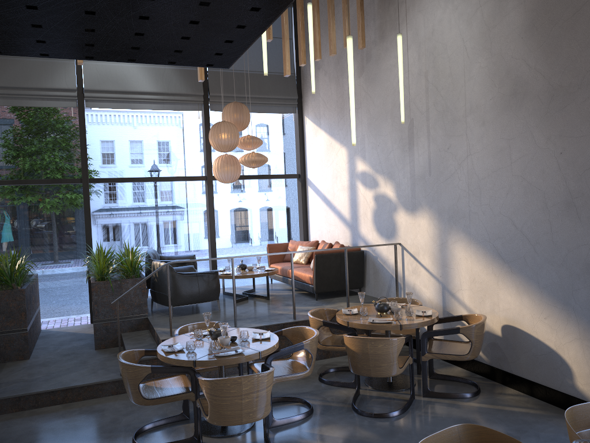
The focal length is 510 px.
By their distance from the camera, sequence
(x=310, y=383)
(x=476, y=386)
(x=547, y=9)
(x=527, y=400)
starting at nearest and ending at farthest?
(x=547, y=9)
(x=527, y=400)
(x=476, y=386)
(x=310, y=383)

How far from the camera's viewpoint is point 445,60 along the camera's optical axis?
19.4ft

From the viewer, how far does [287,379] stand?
15.2 ft

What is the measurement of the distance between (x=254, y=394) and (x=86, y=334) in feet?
16.1

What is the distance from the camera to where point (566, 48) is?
175 inches

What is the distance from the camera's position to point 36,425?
483 cm

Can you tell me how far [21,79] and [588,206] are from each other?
7.97 m

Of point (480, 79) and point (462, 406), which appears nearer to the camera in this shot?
point (462, 406)

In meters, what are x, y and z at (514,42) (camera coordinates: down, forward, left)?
(-1.74, 4.97, -2.14)

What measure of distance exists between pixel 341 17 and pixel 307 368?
5767mm

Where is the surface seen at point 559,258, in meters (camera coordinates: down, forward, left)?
(0.34, 4.63, -2.40)

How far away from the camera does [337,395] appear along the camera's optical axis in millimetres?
5253

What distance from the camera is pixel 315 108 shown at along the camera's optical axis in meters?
9.28

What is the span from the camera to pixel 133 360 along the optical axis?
4597 mm

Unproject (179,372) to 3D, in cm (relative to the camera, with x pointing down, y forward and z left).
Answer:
(125, 424, 96)

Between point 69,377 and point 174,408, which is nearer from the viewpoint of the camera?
point 174,408

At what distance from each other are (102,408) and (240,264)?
3.39 metres

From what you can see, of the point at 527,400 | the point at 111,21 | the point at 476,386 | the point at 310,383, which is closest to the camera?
the point at 111,21

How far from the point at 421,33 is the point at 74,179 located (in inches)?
229

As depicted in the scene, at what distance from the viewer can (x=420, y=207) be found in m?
6.51

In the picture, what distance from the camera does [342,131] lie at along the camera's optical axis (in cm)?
836

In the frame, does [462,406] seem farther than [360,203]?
No

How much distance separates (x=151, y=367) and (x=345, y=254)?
3.21 metres
